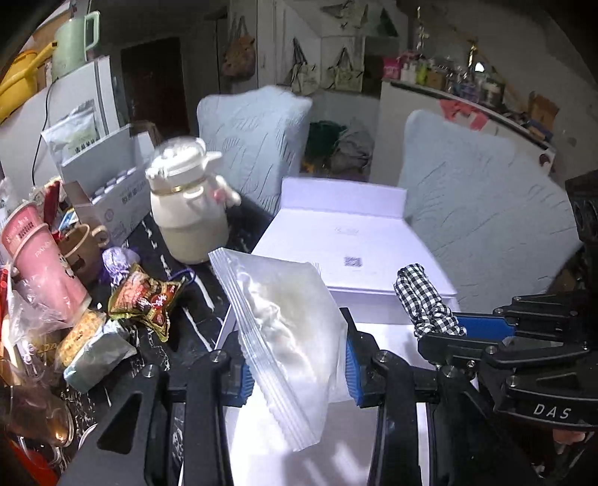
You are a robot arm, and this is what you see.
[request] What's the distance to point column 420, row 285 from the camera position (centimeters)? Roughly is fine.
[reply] 14 cm
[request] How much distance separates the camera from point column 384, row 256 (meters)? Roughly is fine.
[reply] 0.26 m
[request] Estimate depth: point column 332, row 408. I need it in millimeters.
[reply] 172 mm
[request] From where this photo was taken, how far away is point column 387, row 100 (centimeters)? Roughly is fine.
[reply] 118 cm
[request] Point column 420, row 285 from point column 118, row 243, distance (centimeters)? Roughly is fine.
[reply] 46 cm
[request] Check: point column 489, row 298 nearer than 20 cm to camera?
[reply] no
